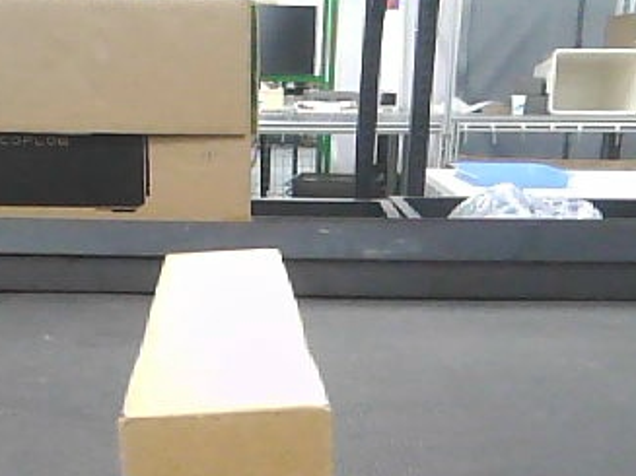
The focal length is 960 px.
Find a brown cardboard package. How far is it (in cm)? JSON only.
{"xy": [224, 426], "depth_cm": 19.7}
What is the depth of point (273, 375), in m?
0.226
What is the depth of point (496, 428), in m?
0.646
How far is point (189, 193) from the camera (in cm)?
101.5
